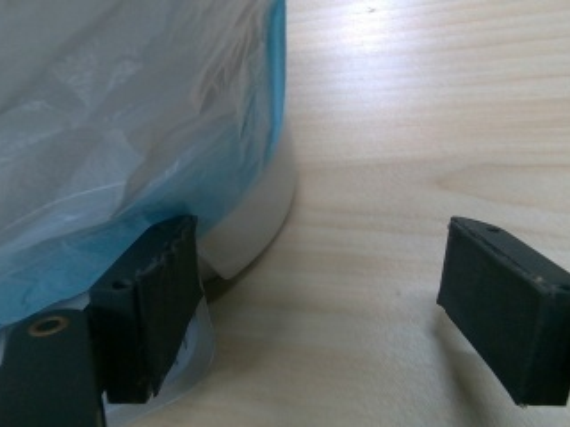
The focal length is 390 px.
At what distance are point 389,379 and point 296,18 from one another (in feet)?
0.639

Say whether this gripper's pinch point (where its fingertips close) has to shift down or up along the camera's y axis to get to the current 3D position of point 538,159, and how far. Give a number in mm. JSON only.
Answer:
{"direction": "up", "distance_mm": 25}

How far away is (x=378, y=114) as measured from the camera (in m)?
0.163

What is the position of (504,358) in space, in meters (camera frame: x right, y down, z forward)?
(0.040, 0.026, 0.070)

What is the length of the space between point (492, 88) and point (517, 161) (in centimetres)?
3.9

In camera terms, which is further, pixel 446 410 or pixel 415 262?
pixel 415 262

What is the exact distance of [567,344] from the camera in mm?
63

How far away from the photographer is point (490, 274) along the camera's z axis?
7.4cm

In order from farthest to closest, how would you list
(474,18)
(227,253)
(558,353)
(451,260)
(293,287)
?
(474,18) → (293,287) → (227,253) → (451,260) → (558,353)

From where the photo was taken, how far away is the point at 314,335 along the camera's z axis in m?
0.120

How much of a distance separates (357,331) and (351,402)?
0.020 m

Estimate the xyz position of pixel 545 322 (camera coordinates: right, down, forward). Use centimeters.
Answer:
(4.2, 1.8, 6.2)

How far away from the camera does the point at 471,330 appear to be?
80 millimetres

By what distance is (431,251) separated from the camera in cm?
12.5

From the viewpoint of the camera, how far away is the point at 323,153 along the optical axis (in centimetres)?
15.9

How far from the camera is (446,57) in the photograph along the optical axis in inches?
6.76

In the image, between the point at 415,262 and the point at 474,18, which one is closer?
the point at 415,262

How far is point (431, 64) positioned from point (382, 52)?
2.6 centimetres

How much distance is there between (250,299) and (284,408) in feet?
0.118

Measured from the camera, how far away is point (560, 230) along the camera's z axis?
0.119 m

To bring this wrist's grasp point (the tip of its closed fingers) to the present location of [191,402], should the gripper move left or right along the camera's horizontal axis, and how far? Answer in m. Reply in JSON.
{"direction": "left", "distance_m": 0.037}

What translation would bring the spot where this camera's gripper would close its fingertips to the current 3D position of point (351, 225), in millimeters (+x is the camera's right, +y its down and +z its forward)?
(15, -2, 26)

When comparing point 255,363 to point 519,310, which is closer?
point 519,310

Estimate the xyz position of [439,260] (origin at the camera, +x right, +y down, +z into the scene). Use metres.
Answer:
(0.049, 0.015, 0.123)

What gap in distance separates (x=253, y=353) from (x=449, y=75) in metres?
0.138

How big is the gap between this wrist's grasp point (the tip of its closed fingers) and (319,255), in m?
0.024

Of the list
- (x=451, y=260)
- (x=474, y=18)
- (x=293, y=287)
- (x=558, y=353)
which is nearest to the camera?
(x=558, y=353)
